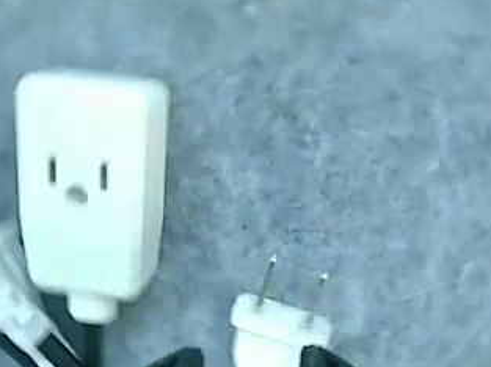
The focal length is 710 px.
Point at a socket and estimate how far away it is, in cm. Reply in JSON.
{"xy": [90, 182], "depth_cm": 15.4}
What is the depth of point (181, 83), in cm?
16.5
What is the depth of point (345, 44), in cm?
15.7
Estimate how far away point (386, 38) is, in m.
0.155
